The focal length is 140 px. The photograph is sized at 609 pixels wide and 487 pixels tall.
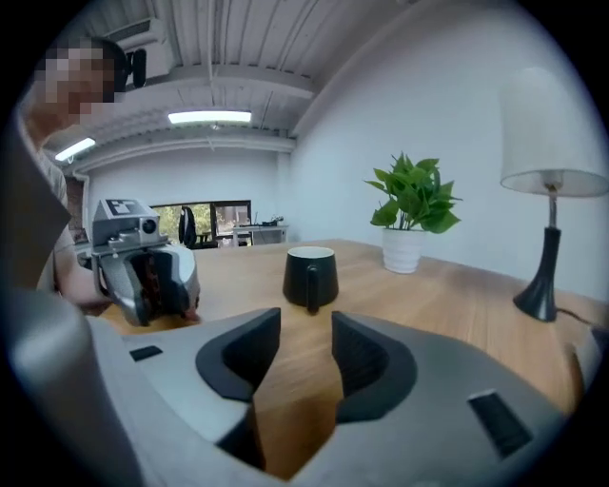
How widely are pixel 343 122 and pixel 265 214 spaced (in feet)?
7.973

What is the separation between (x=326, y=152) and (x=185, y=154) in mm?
2993

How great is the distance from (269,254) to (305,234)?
194.2 centimetres

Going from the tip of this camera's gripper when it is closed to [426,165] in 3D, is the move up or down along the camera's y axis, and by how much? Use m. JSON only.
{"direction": "up", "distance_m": 0.247}

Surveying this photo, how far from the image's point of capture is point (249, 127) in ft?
8.331

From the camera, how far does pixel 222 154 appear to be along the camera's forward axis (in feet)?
8.463

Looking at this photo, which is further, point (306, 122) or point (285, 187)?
point (285, 187)

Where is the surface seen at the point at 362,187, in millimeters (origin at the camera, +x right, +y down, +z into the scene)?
(527, -498, 1246)

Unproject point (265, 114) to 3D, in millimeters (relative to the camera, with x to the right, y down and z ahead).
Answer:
(-773, -2483, 2227)

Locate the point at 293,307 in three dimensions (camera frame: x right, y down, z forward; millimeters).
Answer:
(-17, 94, 193)

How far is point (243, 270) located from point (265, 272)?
62 mm

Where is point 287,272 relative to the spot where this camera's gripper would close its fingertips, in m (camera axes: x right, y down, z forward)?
(-0.019, -0.007, 0.099)

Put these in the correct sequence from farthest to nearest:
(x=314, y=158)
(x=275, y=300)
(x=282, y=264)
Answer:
(x=314, y=158)
(x=282, y=264)
(x=275, y=300)

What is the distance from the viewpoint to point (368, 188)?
46.21 inches

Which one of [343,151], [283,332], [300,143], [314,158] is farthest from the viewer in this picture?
[300,143]

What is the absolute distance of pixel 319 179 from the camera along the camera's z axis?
1.908 m

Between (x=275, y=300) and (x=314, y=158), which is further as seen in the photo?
(x=314, y=158)

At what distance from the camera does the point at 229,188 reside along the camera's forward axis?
280.6 centimetres

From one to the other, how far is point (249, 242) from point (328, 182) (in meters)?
2.172

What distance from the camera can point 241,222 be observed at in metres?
3.135

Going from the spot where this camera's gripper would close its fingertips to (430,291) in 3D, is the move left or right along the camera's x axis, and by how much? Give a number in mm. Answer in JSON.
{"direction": "right", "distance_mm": 232}

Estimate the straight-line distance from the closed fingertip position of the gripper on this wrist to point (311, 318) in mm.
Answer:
78

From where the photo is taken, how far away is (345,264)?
0.375m

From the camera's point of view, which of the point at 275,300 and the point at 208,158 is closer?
the point at 275,300

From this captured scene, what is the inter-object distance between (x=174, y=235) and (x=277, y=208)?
2.351 meters

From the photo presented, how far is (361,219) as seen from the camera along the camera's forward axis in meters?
1.300

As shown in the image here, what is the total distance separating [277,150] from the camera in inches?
107.23
